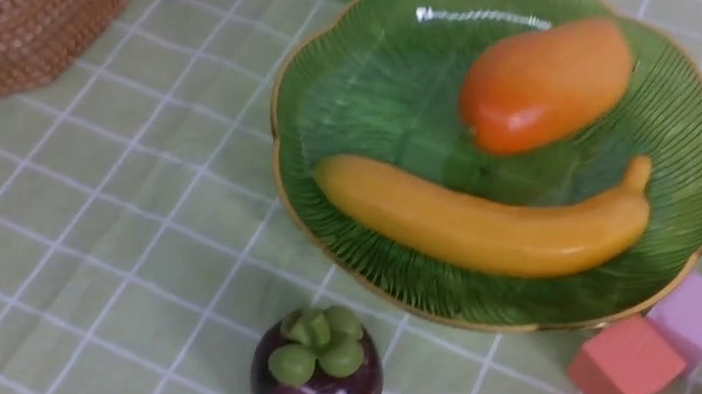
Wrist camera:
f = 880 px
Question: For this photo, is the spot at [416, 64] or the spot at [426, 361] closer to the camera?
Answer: The spot at [426, 361].

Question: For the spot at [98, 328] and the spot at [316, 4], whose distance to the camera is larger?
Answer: The spot at [316, 4].

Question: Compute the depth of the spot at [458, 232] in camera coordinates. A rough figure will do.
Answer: Around 45 cm.

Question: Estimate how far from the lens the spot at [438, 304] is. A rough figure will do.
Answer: Around 46 cm.

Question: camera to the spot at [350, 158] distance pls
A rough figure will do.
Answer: Around 47 cm.

